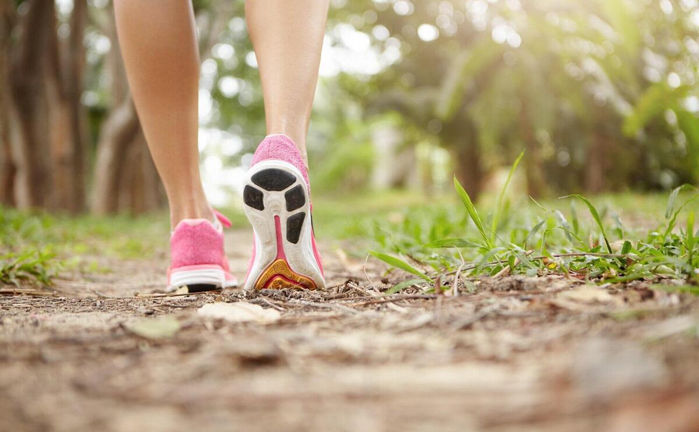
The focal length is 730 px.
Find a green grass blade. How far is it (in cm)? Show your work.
Location: (502, 196)
Opposite edges: (490, 241), (522, 150)
Size in pixels = √((522 − 490)² + (241 − 150)²) = 96 px
True size ≈ 12.7 cm
Distance from the camera = focal length × true size / size in pixels = 730 × 12.7 / 96 = 96.6 cm
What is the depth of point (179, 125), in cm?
105.0
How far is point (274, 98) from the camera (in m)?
0.907
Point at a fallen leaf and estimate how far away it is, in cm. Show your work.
Location: (239, 312)
Opposite edges: (197, 309), (281, 316)
Size in pixels = √((281 − 197)² + (316 − 309)²) = 84 px
True size ≈ 8.3 cm
Distance from the camera = focal length × true size / size in pixels = 730 × 8.3 / 84 = 72.1 cm
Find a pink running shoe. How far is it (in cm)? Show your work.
Location: (280, 220)
Opposite edges: (273, 136), (287, 287)
Size in pixels = √((287 − 273)² + (287 − 136)²) = 152 px
True size ≈ 18.3 cm
Distance from the camera = focal length × true size / size in pixels = 730 × 18.3 / 152 = 87.9 cm
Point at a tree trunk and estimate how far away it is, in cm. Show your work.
Location: (123, 151)
Opposite edges: (112, 17), (129, 210)
Size in pixels = √((129 − 112)² + (210 − 17)²) = 194 px
True size ≈ 111.7 cm
Distance from the camera = focal length × true size / size in pixels = 730 × 111.7 / 194 = 420.3 cm
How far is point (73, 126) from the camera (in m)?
3.972
